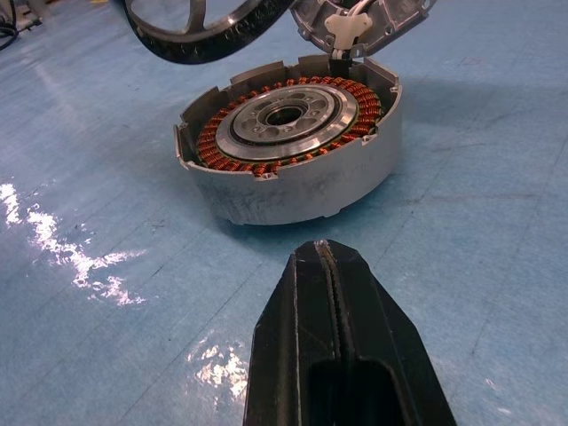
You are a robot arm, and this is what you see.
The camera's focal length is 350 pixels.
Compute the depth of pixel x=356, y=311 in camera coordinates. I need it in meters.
About 0.067 meters.
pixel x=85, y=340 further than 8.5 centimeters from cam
Yes.
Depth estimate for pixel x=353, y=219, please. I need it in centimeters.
About 13.9 centimeters.
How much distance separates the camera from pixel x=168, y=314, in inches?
About 5.0 inches.
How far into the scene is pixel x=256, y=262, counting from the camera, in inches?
About 5.3 inches.
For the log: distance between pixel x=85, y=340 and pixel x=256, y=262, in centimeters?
About 6.9 centimeters.
